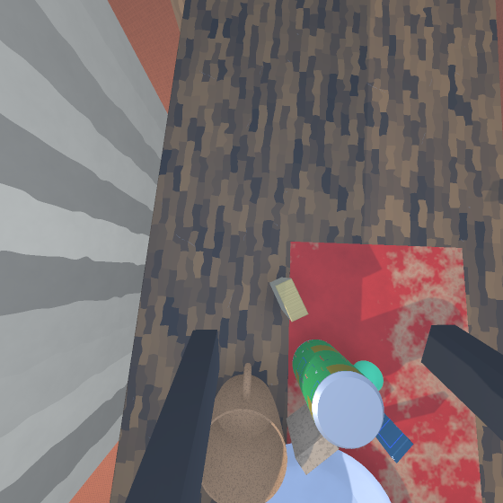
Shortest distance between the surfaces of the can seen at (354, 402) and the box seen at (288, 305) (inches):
2 inches
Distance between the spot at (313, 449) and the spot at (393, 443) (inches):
4 inches
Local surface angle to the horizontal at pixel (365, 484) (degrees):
21 deg
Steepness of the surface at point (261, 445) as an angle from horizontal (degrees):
84 deg
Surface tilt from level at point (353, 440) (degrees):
0 deg
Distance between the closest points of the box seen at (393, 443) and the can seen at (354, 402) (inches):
3 inches
